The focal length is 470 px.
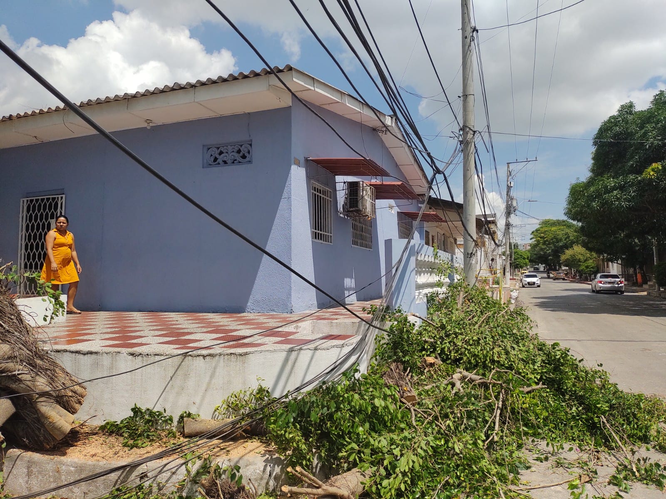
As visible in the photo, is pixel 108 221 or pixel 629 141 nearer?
pixel 108 221

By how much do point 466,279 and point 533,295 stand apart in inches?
770

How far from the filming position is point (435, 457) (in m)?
3.29

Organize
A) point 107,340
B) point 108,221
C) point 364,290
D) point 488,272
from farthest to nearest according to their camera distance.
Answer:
1. point 488,272
2. point 364,290
3. point 108,221
4. point 107,340

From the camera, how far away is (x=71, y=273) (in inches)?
262

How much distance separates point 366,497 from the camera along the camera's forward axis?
3.20m

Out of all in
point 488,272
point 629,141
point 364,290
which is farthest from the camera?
point 488,272

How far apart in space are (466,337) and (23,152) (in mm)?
8300

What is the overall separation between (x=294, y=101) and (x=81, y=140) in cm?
397

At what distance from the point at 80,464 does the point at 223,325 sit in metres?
2.20

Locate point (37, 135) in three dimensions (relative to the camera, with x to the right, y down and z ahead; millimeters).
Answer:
(-5020, -1939, 7918)

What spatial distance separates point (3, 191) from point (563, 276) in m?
65.1

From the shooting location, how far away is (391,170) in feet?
37.0

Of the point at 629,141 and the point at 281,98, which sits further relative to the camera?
the point at 629,141

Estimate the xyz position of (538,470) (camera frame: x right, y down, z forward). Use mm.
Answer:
(1542, 1668, 3510)

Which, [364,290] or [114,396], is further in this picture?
[364,290]

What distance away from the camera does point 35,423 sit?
3443mm

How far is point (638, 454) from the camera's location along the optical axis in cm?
370

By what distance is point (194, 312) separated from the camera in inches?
276

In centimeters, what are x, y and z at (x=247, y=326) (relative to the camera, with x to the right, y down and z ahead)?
(-96, 87, 523)

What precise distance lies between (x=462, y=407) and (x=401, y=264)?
2384 millimetres

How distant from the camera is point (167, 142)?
7.34m

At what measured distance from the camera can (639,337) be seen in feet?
29.6
